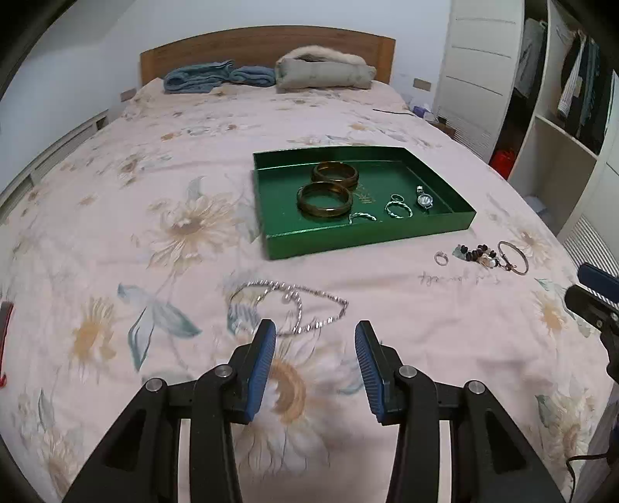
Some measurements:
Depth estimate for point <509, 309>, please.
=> Roughly 21.4cm.
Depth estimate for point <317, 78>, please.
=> Roughly 94.6cm.
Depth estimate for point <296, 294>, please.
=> Roughly 21.8cm.
